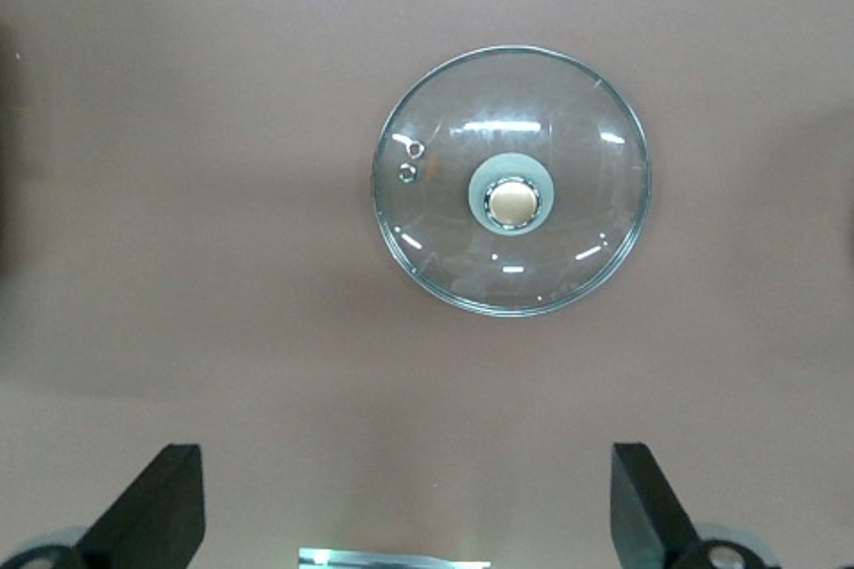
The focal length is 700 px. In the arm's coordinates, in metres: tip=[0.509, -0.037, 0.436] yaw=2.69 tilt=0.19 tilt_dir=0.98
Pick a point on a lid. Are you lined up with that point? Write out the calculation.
Lid: pixel (512, 167)
Going straight down, the gripper lands at: (453, 127)
Error right in the picture ≈ 0.049 m
Error up in the picture ≈ -0.033 m
Picture right, in the arm's axes = (cos(yaw), sin(yaw)) = (cos(2.69), sin(2.69)) = (-0.900, 0.436)
Picture up, in the arm's axes = (-sin(yaw), cos(yaw)) = (-0.436, -0.900)
Move = error right × picture right + error up × picture up = 0.049 × (-0.900, 0.436) + (-0.033) × (-0.436, -0.900) = (-0.030, 0.051) m
Goal = tip + move = (0.509, -0.037) + (-0.030, 0.051) = (0.479, 0.014) m
Distance to move = √((-0.030)² + 0.051²) = 0.059 m
Lined up (within 0.02 m)? 0.059 ≥ 0.02, so no
